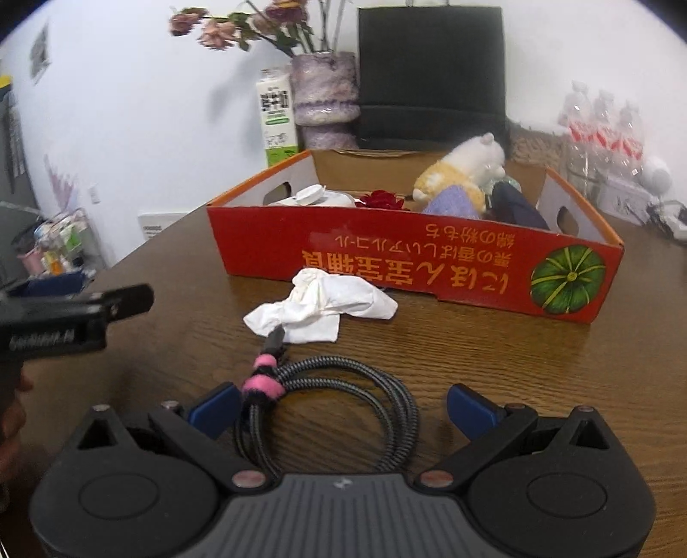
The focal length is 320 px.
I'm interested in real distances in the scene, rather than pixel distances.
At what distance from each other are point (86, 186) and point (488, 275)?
1728 millimetres

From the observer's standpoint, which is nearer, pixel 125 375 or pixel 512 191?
pixel 125 375

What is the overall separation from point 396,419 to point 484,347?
0.266 ft

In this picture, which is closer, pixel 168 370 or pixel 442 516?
pixel 442 516

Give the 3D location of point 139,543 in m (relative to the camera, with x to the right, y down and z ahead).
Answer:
(-0.032, 0.036, 0.032)

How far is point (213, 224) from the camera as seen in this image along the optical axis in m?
0.25

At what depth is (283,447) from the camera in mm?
152

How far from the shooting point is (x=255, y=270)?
271 mm

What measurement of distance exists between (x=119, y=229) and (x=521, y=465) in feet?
5.26

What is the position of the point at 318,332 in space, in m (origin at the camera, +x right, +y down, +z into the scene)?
(-0.017, 0.015, 0.211)

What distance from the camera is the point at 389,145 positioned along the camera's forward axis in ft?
1.67

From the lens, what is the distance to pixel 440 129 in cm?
45.9

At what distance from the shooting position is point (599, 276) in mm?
171

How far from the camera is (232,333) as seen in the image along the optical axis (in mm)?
224

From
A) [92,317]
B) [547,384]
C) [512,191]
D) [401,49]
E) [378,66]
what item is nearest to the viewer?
[92,317]

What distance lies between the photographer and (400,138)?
0.49 metres

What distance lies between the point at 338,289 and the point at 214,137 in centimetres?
79.2

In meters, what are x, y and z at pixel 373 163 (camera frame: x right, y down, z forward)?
(0.039, -0.195, 0.394)

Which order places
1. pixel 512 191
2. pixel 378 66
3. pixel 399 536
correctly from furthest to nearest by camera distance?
pixel 378 66 > pixel 512 191 > pixel 399 536

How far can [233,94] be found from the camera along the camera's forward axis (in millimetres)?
646

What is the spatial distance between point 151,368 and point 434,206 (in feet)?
0.91

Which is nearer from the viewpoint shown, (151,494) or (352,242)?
(151,494)

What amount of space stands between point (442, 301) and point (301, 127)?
533mm
